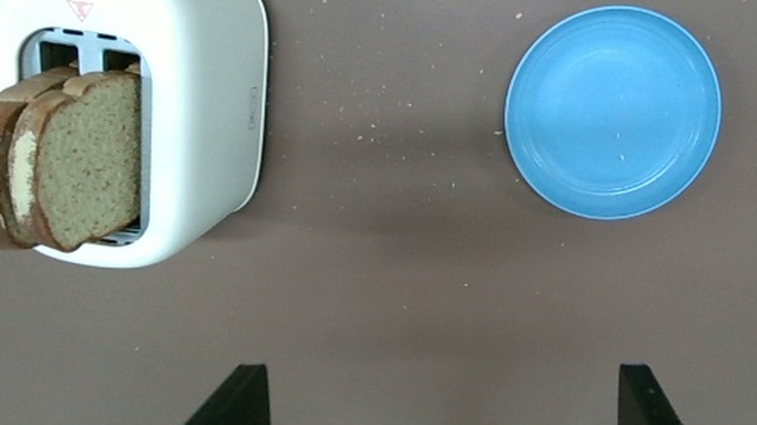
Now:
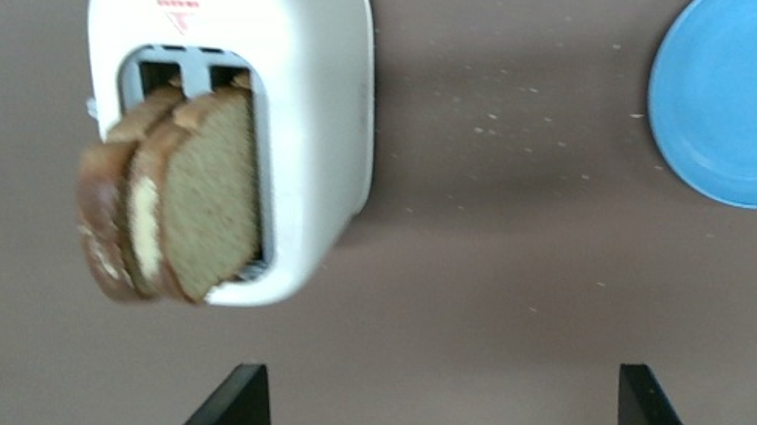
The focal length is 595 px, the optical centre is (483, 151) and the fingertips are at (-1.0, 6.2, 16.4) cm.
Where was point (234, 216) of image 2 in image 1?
[113, 182]
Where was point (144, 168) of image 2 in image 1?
[27, 123]
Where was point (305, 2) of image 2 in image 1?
[195, 5]
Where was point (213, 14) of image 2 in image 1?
[110, 6]
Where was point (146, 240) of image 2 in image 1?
[21, 185]
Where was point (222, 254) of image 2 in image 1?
[97, 213]
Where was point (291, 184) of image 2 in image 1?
[169, 158]
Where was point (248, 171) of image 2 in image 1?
[131, 145]
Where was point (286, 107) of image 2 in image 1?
[170, 92]
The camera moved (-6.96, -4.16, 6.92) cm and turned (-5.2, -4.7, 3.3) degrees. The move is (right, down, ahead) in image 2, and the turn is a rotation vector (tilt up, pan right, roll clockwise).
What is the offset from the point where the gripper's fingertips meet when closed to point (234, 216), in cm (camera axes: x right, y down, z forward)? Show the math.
In image 1: (113, 182)
Lens distortion: small
Without the rotation = (113, 182) rotated by (5.2, 4.7, -3.3) degrees = (179, 147)
Parallax in y = 147 - 216 = -69 px
Pixels from centre = 147 - 151 = -4 px
Depth = (focal length × move down - pixels from centre × move ahead) / parallax = (595 × (-4.16) - (-4) × 6.92) / (-69) = (-2475.2 - (-27.68)) / (-69) = -2447.52 / (-69) = 35.5 cm
Right of the camera = (x - centre x) × depth / focal length = (234 - 483) × 35.5 / 595 = -14.9 cm
Down from the camera = (y - centre y) × depth / focal length = (216 - 151) × 35.5 / 595 = 3.9 cm
From the fingertips = (right, down, depth) - fingertips = (-14.9, 3.9, 35.5) - (-1.0, 6.2, 16.4) = (-13.9, -2.3, 19.1) cm
If I closed now, would that point be between the fingertips? no
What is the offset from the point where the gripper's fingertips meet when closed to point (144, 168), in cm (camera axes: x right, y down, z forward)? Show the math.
In image 1: (27, 123)
Lens distortion: small
Without the rotation = (27, 123) rotated by (5.2, 4.7, -3.3) degrees = (95, 95)
Parallax in y = 95 - 168 = -73 px
Pixels from centre = 95 - 151 = -56 px
Depth = (focal length × move down - pixels from centre × move ahead) / parallax = (595 × (-4.16) - (-56) × 6.92) / (-73) = (-2475.2 - (-387.52)) / (-73) = -2087.68 / (-73) = 28.6 cm
Right of the camera ≈ -16.5 cm
Down from the camera ≈ 0.8 cm
From the fingertips = (right, down, depth) - fingertips = (-16.5, 0.8, 28.6) - (-1.0, 6.2, 16.4) = (-15.5, -5.4, 12.2) cm
If I closed now, would that point be between the fingertips? no
